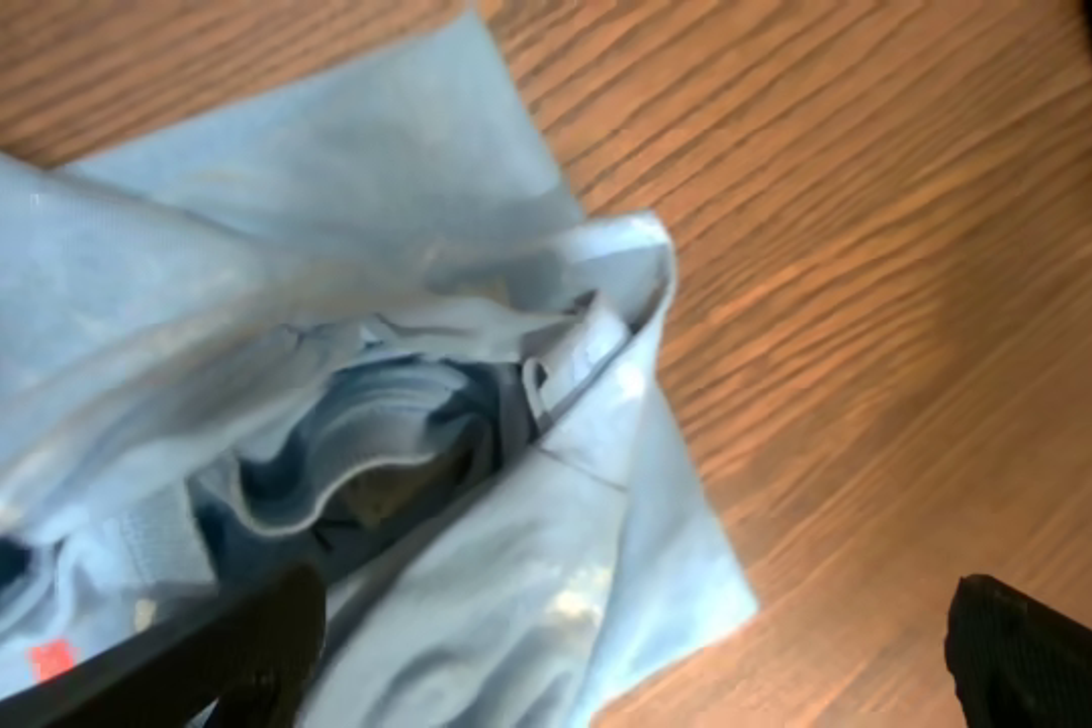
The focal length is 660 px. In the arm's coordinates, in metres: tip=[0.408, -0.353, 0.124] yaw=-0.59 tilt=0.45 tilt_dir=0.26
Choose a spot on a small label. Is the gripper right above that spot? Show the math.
Small label: pixel (571, 362)
Spot straight below the gripper: (549, 467)
Error right in the picture ≈ 0.006 m
Error up in the picture ≈ 0.026 m
Picture right, in the arm's axes = (cos(yaw), sin(yaw)) = (cos(-0.59), sin(-0.59)) = (0.831, -0.556)
Picture up, in the arm's axes = (-sin(yaw), cos(yaw)) = (0.556, 0.831)
Move = error right * picture right + error up * picture up = 0.006 * (0.831, -0.556) + 0.026 * (0.556, 0.831) = (0.019, 0.018) m
Target = tip + move = (0.408, -0.353) + (0.019, 0.018) = (0.427, -0.335) m
Distance to move = sqrt(0.019^2 + 0.018^2) = 0.026 m
Lined up (within 0.02 m)? 0.026 >= 0.02, so no
